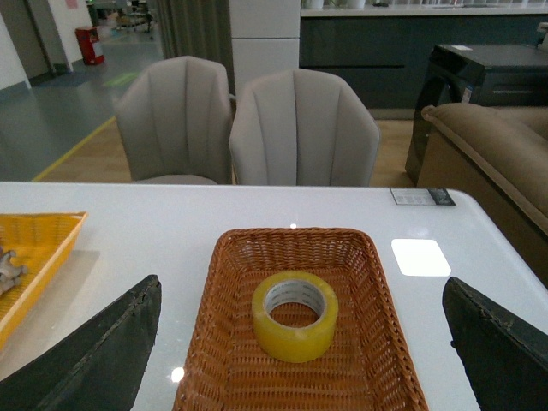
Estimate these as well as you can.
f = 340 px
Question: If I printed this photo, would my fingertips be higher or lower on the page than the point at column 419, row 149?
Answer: lower

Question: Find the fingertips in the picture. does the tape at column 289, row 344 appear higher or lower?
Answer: lower

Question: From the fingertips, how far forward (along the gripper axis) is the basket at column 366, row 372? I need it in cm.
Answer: 18.6 centimetres

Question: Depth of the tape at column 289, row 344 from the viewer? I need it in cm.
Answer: 40.4 centimetres

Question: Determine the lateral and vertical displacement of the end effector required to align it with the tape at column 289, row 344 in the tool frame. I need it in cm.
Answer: 1.0 centimetres right, 27.1 centimetres down

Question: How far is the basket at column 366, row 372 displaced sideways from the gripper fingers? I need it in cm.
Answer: 10.5 centimetres right

